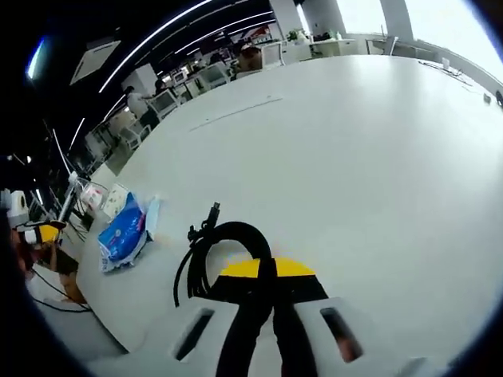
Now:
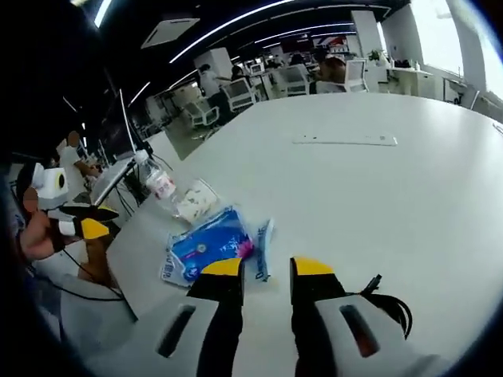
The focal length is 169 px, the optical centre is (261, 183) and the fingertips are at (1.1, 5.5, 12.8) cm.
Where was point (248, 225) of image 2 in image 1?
[144, 203]
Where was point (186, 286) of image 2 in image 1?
[113, 268]
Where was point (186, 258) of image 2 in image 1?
[110, 245]
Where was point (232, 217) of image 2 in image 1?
[130, 199]
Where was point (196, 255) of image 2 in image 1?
[115, 240]
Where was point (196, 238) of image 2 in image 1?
[114, 226]
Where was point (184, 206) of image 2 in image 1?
[107, 207]
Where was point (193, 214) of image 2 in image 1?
[114, 212]
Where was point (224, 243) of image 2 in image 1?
[130, 223]
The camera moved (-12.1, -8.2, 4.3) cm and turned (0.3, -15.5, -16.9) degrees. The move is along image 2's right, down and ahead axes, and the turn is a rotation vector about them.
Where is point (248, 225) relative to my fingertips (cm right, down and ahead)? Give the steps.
Same point in image 1: (144, 203)
Lens distortion: too large to triangulate
Depth by eye ≈ 27.6 cm
Right of the camera ≈ -2.3 cm
Down from the camera ≈ 7.0 cm
Offset = (right, down, depth) - fingertips = (-2.3, 7.0, 27.6) - (1.1, 5.5, 12.8) = (-3.4, 1.5, 14.8) cm
Would closing now pinch that exact spot? no
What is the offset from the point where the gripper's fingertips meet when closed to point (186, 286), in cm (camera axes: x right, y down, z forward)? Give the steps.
Same point in image 1: (113, 268)
Lens distortion: too large to triangulate
Depth by eye ≈ 21.0 cm
Right of the camera ≈ -11.9 cm
Down from the camera ≈ 16.2 cm
Offset = (right, down, depth) - fingertips = (-11.9, 16.2, 21.0) - (1.1, 5.5, 12.8) = (-13.0, 10.7, 8.2) cm
Would closing now pinch that exact spot? no
